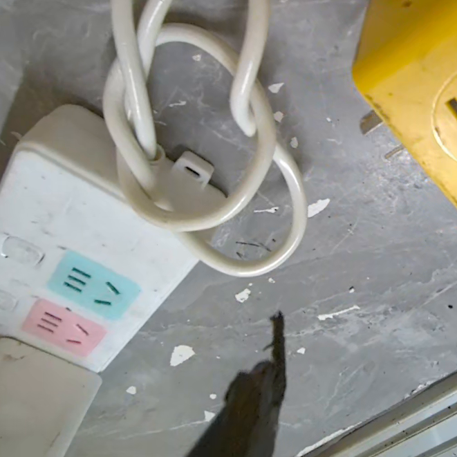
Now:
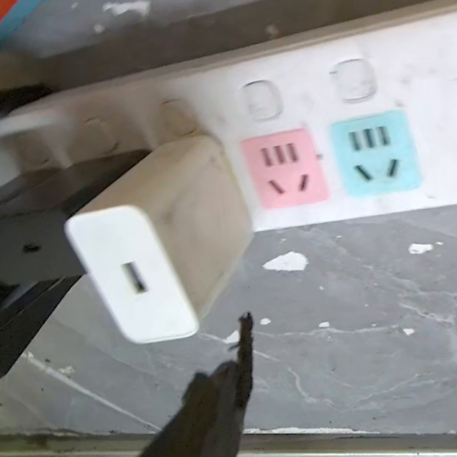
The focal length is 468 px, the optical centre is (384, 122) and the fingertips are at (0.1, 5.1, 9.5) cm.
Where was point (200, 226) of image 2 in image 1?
[5, 423]
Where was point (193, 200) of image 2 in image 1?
out of view
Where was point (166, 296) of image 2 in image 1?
out of view
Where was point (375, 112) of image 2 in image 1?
[58, 262]
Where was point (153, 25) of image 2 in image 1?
out of view
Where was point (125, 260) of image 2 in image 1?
out of view
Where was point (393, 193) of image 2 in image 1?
[133, 302]
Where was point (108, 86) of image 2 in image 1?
out of view
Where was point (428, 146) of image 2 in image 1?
[112, 260]
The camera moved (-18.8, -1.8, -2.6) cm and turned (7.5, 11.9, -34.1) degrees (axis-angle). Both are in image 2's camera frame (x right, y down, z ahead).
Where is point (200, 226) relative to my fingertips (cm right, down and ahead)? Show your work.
In image 1: (5, 423)
Lens distortion: small
With the camera's turn undone = (5, 423) rotated by (-7.5, -11.9, 34.1) degrees = (-410, 206)
Shift in x = -410 − 200 = -610 px
Pixels from centre = -410 − 384 = -794 px
Depth = (focal length × move right − pixels from centre × move ahead) ÷ shift = (468 × (-18.8) − (-794) × (-2.6)) ÷ (-610) = (-8798.4 − 2064.4) ÷ (-610) = -10862.8 ÷ (-610) = 17.8 cm
Right of the camera ≈ -7.1 cm
Down from the camera ≈ 3.7 cm
Offset = (right, down, depth) − fingertips = (-7.1, 3.7, 17.8) − (0.1, 5.1, 9.5) = (-7.2, -1.4, 8.3) cm
Between the fingers? no
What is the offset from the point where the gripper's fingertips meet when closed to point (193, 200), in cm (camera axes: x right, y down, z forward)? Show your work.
In image 1: out of view, so can't triangulate
Depth by eye ≈ 18.1 cm
Right of the camera ≈ -7.4 cm
Down from the camera ≈ 2.8 cm
Offset = (right, down, depth) − fingertips = (-7.4, 2.8, 18.1) − (0.1, 5.1, 9.5) = (-7.5, -2.3, 8.6) cm
Between the fingers? no
